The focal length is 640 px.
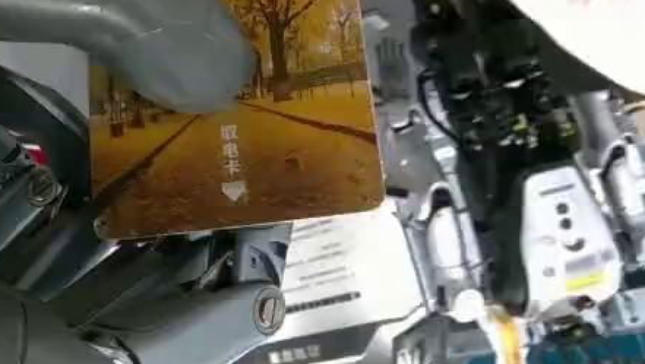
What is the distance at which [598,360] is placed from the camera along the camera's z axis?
6.105 ft

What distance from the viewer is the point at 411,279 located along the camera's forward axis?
292.84 inches

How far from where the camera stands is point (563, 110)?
6.308 ft

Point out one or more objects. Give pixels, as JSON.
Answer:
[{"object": "golden hotel card", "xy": [250, 43]}]

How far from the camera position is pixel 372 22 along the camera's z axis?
347.5 cm
